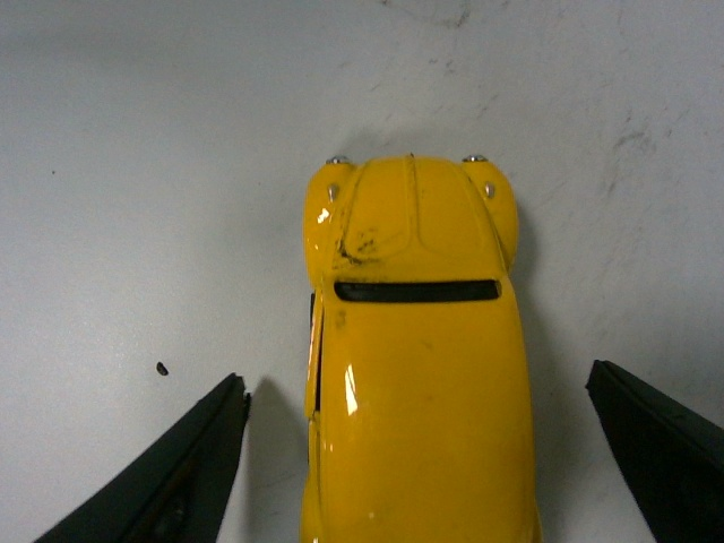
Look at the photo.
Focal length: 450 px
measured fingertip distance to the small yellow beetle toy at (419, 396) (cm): 2.2
